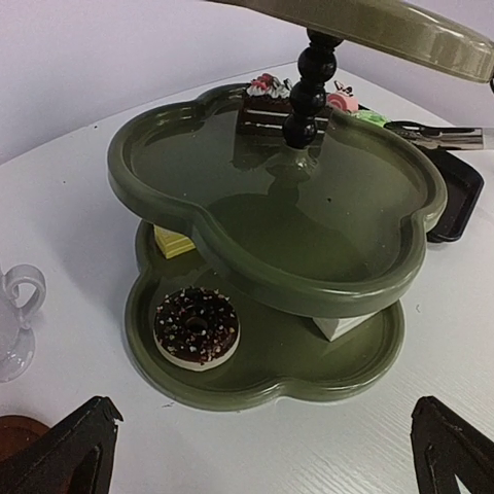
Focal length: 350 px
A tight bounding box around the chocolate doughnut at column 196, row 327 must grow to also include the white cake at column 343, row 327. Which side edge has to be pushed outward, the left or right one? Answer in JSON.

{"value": "right"}

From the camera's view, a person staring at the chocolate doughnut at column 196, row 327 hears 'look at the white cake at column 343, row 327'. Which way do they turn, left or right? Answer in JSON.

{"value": "right"}

